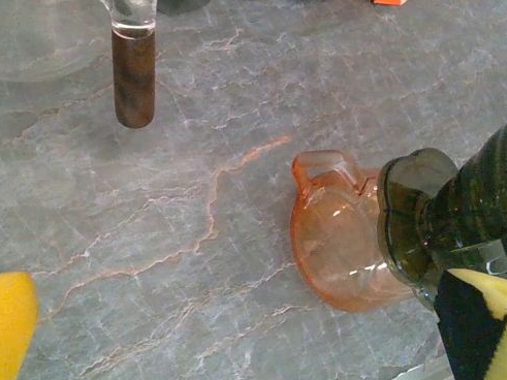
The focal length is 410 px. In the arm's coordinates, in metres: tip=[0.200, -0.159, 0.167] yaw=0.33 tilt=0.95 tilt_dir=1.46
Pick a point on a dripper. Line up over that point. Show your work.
Dripper: pixel (497, 201)
Where the gripper would land: (90, 298)
Error right in the picture ~ 0.127 m
Error up in the picture ~ 0.036 m
Picture right, in the arm's axes = (cos(yaw), sin(yaw)) = (cos(0.33), sin(0.33)) = (0.946, 0.324)
Picture up, in the arm's axes = (-sin(yaw), cos(yaw)) = (-0.324, 0.946)
Move = error right * picture right + error up * picture up = 0.127 * (0.946, 0.324) + 0.036 * (-0.324, 0.946) = (0.108, 0.075) m
Goal = tip + move = (0.200, -0.159) + (0.108, 0.075) = (0.308, -0.084) m
Length of the move = sqrt(0.108**2 + 0.075**2) = 0.131 m
Lined up before moving (within 0.02 m)? 0.131 >= 0.02, so no
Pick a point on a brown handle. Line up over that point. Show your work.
Brown handle: pixel (133, 78)
Where the gripper would land: (90, 298)
Error right in the picture ~ -0.004 m
Error up in the picture ~ 0.102 m
Picture right, in the arm's axes = (cos(yaw), sin(yaw)) = (cos(0.33), sin(0.33)) = (0.946, 0.324)
Picture up, in the arm's axes = (-sin(yaw), cos(yaw)) = (-0.324, 0.946)
Move = error right * picture right + error up * picture up = -0.004 * (0.946, 0.324) + 0.102 * (-0.324, 0.946) = (-0.037, 0.095) m
Goal = tip + move = (0.200, -0.159) + (-0.037, 0.095) = (0.163, -0.064) m
Length of the move = sqrt((-0.037)**2 + 0.095**2) = 0.102 m
Lined up before moving (within 0.02 m)? 0.102 >= 0.02, so no
